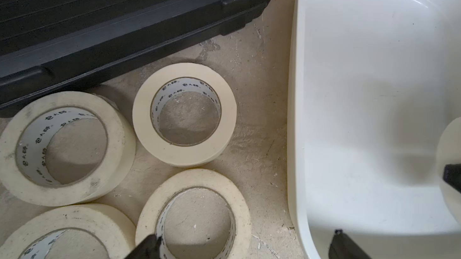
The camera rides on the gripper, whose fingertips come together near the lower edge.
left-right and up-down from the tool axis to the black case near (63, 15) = 18 cm to the left, then 9 cm up.
